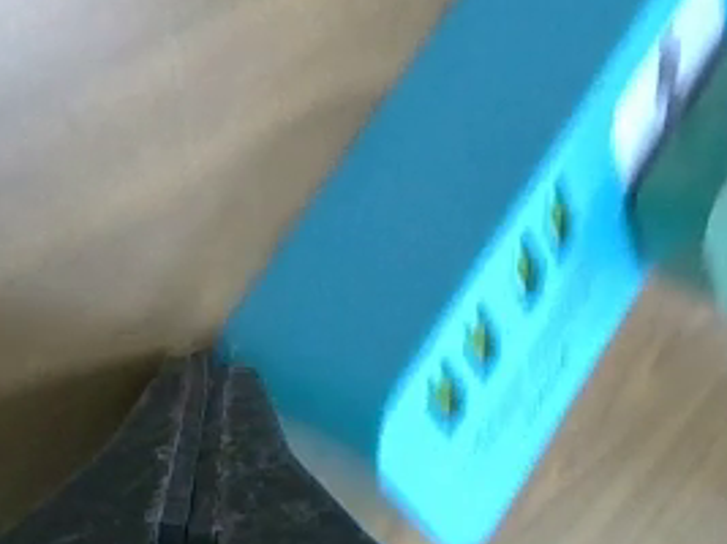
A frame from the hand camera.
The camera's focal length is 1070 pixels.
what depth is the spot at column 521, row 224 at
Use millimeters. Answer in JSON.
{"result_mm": 144}
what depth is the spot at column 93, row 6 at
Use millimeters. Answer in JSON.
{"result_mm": 117}
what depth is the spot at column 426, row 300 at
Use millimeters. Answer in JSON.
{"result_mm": 141}
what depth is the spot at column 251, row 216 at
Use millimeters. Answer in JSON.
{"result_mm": 150}
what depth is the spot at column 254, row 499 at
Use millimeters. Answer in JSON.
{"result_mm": 93}
